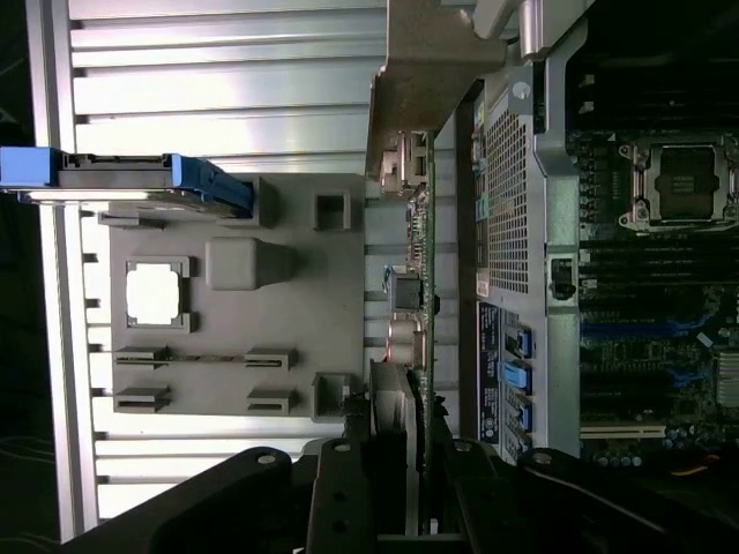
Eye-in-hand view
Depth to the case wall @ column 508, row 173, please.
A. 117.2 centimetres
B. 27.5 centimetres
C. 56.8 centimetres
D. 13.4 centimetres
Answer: B. 27.5 centimetres
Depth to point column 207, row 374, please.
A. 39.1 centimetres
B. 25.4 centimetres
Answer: A. 39.1 centimetres
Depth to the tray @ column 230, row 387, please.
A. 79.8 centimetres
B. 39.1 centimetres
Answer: B. 39.1 centimetres
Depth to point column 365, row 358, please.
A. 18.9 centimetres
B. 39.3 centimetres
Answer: B. 39.3 centimetres
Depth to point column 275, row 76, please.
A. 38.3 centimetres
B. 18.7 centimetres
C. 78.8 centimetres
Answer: A. 38.3 centimetres
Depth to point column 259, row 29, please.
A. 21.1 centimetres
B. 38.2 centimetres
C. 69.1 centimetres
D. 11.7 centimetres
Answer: B. 38.2 centimetres
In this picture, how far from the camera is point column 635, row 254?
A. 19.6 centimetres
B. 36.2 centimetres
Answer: B. 36.2 centimetres
